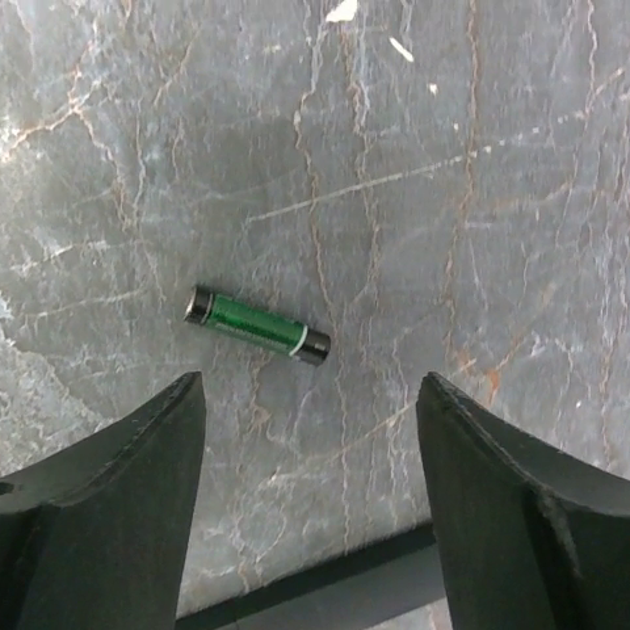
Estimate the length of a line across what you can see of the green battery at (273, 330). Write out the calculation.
Real size ~ 4.3 cm
Endpoints: (189, 301), (328, 350)
Size in pixels = sqrt((328 - 189)**2 + (350 - 301)**2) = 147 px
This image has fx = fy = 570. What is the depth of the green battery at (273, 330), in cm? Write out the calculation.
Distance = focal length * real size / size in pixels = 570 * 4.3 / 147 = 16.7 cm
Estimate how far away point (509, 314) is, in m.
0.188
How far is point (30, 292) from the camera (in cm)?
14.2
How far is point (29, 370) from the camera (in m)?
0.152
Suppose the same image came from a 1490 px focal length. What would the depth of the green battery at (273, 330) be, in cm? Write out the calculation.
Distance = focal length * real size / size in pixels = 1490 * 4.3 / 147 = 43.6 cm
